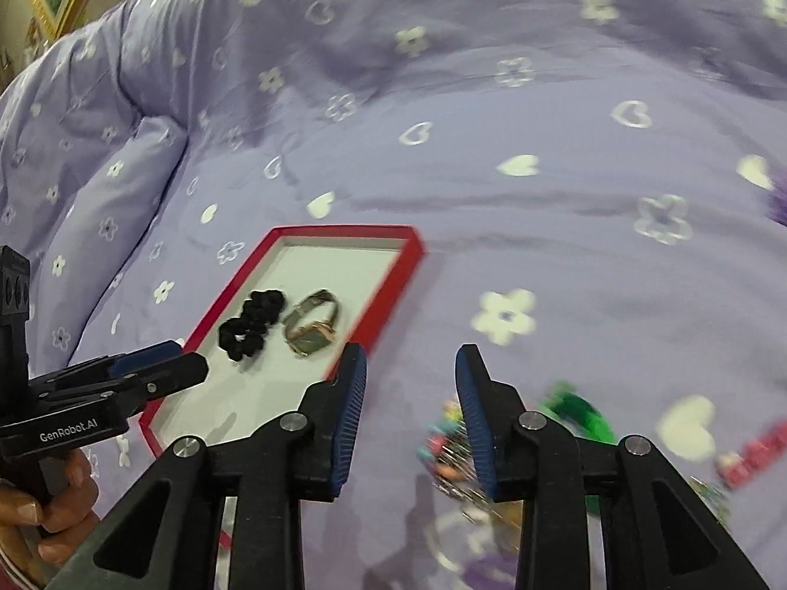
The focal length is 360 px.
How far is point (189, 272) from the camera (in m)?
0.461
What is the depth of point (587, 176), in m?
0.278
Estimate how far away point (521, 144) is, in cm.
33.3
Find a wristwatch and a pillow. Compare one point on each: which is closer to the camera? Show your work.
Wristwatch: pixel (310, 337), depth ≈ 27.9 cm
Pillow: pixel (110, 213), depth ≈ 55.6 cm
Compare the depths: 27.9 < 55.6
Answer: wristwatch
